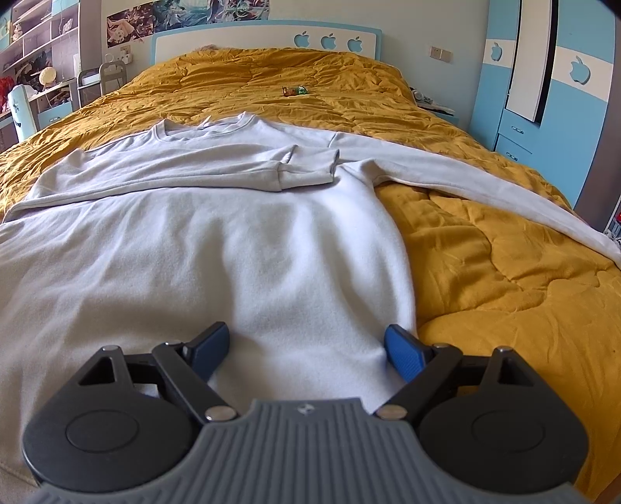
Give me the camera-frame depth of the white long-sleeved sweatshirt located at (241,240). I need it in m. The white long-sleeved sweatshirt located at (241,240) appears at a camera distance of 0.184m.
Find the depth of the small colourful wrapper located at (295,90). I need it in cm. Along the camera's viewing axis, the small colourful wrapper located at (295,90) is 103.6cm out.
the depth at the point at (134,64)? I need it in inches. The camera sees the point at (134,64) at a depth of 58.6in.
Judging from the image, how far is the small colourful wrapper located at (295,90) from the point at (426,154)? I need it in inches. A straight line from the small colourful wrapper located at (295,90) to the point at (426,154) would be 34.6in long.
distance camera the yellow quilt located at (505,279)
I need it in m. The yellow quilt located at (505,279) is at a depth of 0.167m.
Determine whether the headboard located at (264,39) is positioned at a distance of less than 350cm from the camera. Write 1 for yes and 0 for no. 1
